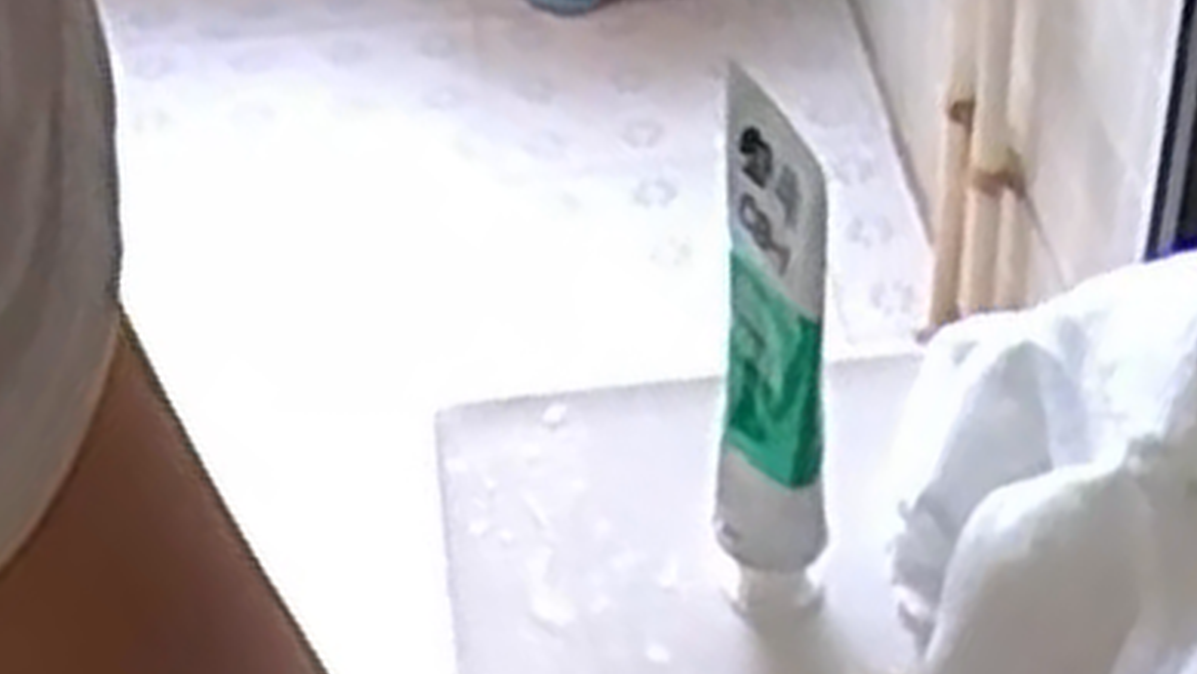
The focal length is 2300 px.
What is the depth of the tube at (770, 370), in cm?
68.6
